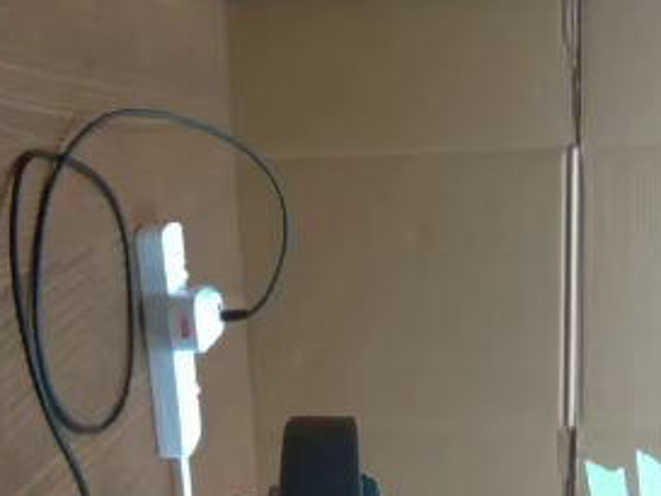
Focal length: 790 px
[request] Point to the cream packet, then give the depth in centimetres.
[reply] not in frame
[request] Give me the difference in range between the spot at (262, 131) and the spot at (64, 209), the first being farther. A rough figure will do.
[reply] 50 centimeters
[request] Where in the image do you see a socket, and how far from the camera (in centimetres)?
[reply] (175, 349), 65 centimeters
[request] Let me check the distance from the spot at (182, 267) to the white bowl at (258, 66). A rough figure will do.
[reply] not visible
